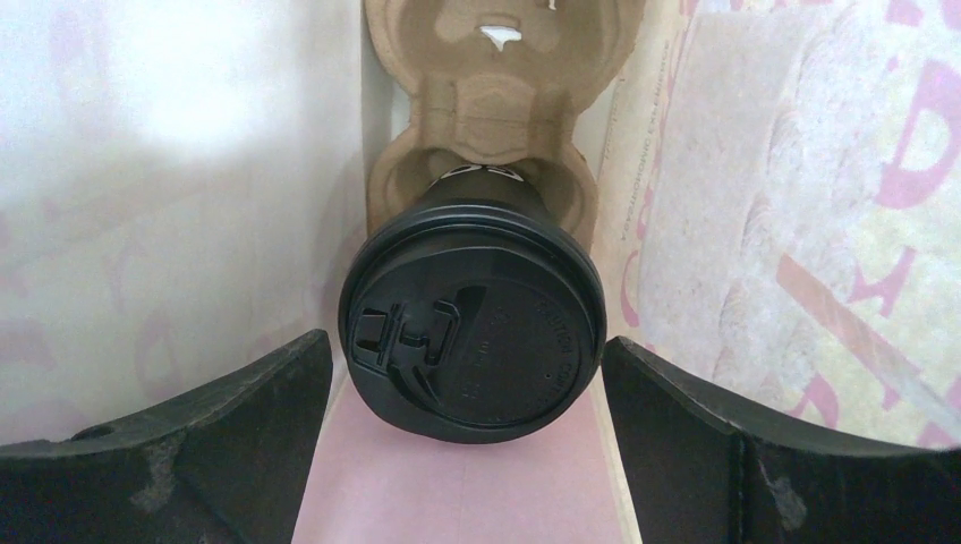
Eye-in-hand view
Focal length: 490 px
**Work out how far the gripper fingertips are from the black lid at pixel [472, 297]. Use centimeters. No need to be exact.**
2

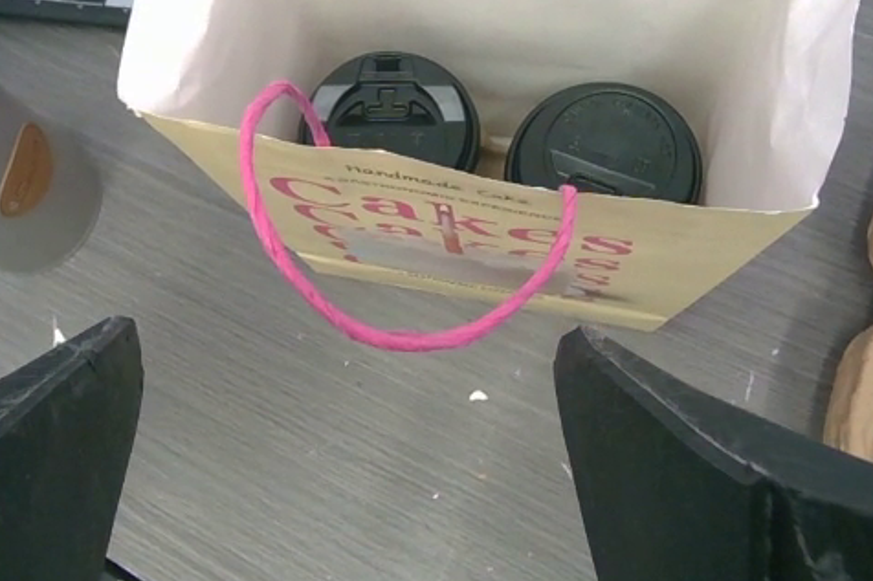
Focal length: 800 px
**Work out how far the gripper fingertips are from the black lid at pixel [607, 142]. Use centimeters. No need to be exact.**
26

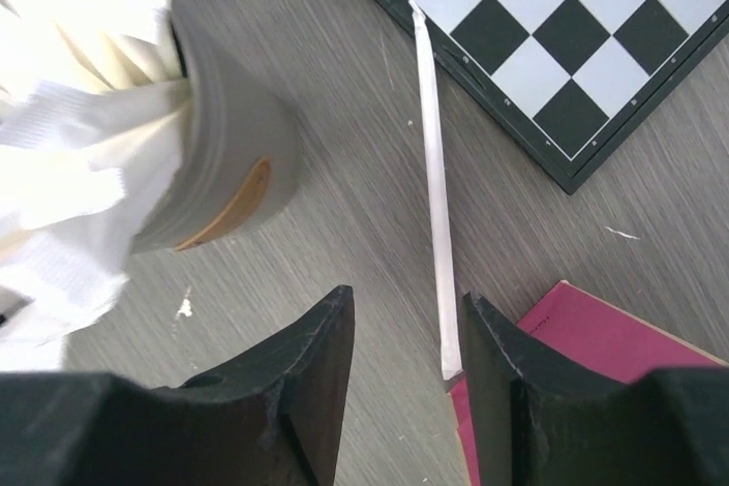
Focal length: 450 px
**Work out how far the gripper fingertips are from the white stick at pixel [447, 300]. Use centimeters. No need to be exact.**
14

